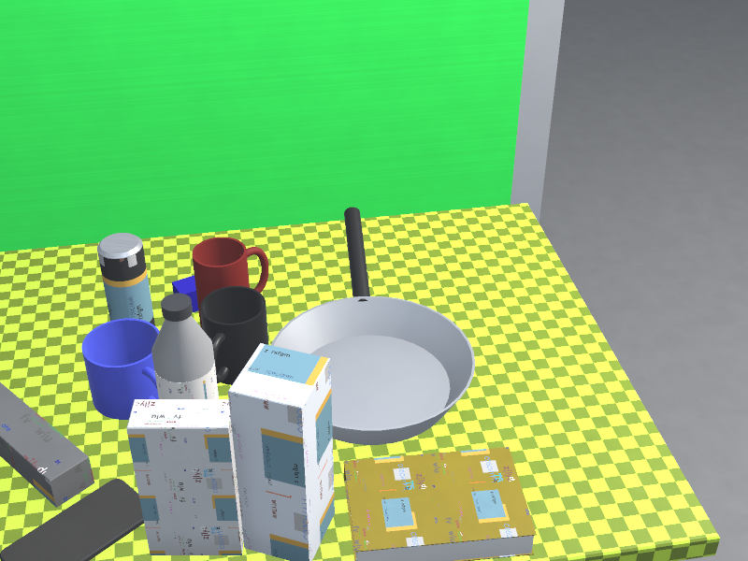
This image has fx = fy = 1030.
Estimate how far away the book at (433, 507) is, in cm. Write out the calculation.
Physical span ≈ 17.7 cm
Edges: (349, 515), (525, 500)
Span in pixels = √((525 - 349)² + (515 - 500)²) = 177 px
Distance from the camera = focal length · physical span / span in pixels = 1030 · 17.7 / 177 = 103.0 cm
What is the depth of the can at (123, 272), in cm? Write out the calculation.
Physical span ≈ 10.5 cm
Edges: (117, 233), (131, 318)
Span in pixels = √((131 - 117)² + (318 - 233)²) = 86 px
Distance from the camera = focal length · physical span / span in pixels = 1030 · 10.5 / 86 = 125.8 cm
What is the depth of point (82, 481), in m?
1.074
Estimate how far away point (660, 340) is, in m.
2.421
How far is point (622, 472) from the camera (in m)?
1.105
